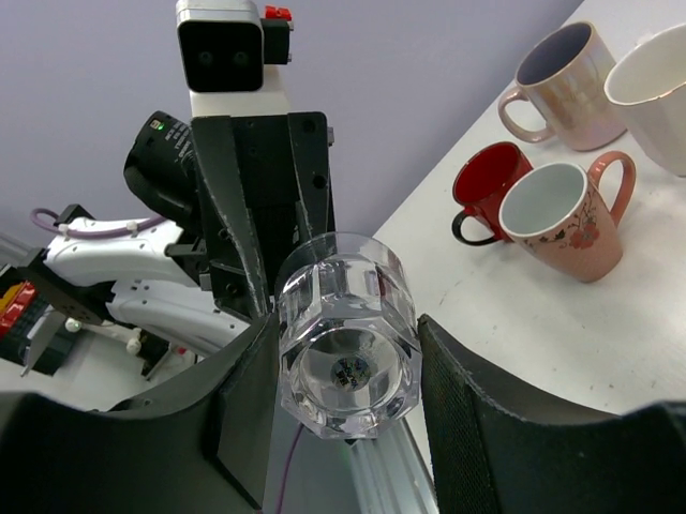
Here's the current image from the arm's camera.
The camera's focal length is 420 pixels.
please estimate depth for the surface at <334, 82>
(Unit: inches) Depth: 26.9 inches.
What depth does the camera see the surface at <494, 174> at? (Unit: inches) Maybe 20.1 inches.
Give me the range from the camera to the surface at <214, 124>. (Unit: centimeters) Estimated at 21.6 centimeters.
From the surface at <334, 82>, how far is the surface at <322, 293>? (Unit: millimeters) Straight line: 616 millimeters.
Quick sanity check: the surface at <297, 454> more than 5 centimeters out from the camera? Yes.
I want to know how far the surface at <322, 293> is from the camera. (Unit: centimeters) The camera is 14.9 centimeters from the surface at <322, 293>.
